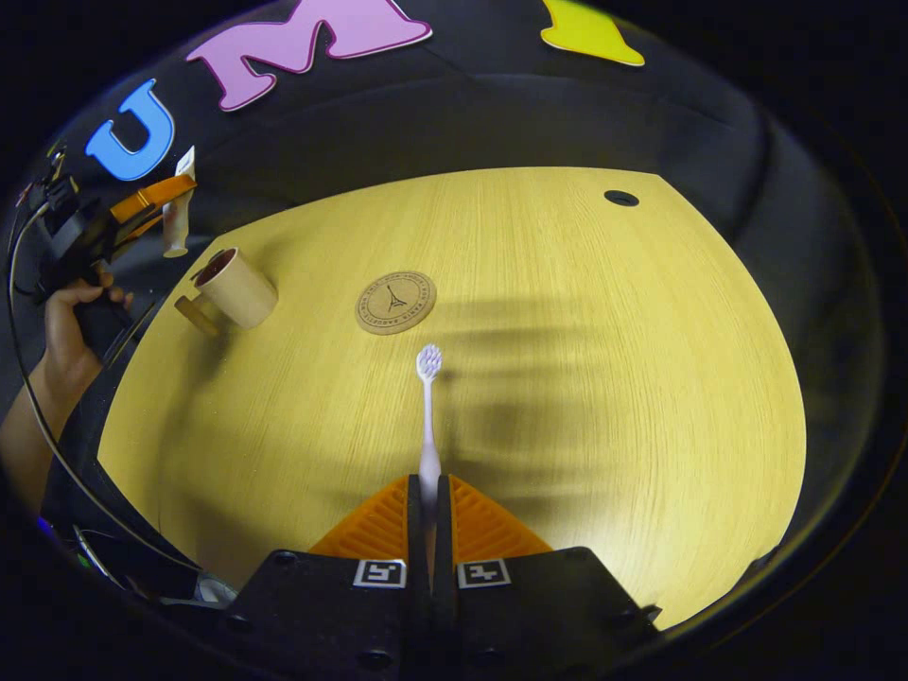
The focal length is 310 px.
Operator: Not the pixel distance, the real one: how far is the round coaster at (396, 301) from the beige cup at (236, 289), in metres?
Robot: 0.206 m
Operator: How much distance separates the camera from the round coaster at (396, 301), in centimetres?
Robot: 32.5 cm
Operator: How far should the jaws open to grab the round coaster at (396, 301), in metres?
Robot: 0.093 m
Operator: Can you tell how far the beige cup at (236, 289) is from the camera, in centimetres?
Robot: 32.9 cm
